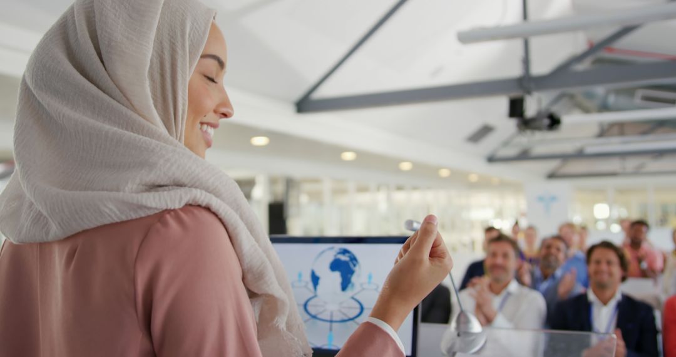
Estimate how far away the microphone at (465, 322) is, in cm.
126.1
